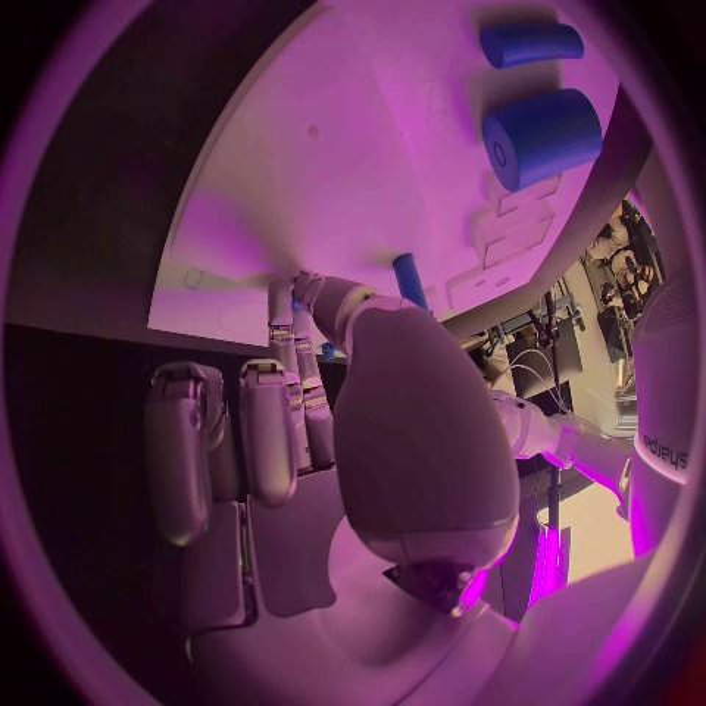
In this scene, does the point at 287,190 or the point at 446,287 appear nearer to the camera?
the point at 287,190

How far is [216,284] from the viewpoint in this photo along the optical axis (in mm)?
123

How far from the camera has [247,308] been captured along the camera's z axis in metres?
0.161

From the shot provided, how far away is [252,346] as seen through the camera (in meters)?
0.252

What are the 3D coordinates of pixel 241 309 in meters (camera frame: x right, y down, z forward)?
(-0.095, -0.030, 0.160)

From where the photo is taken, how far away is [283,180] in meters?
0.073

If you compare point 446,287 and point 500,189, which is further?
point 446,287

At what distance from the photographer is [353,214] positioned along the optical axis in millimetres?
103

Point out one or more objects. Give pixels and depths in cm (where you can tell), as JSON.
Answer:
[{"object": "thick blue cylinder", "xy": [546, 133]}, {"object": "small blue peg", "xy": [409, 280], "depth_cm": 12.7}]

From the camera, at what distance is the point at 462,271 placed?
0.632 ft

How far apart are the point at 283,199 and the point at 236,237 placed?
0.104 feet

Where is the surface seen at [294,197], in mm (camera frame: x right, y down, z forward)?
(-26, -60, 83)

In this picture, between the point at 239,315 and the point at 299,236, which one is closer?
the point at 299,236

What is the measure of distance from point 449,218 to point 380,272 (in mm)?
66

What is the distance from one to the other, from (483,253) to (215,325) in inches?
9.79

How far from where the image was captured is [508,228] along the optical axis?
110 millimetres

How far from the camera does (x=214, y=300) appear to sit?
13.8 centimetres

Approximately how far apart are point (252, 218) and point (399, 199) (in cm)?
8.1
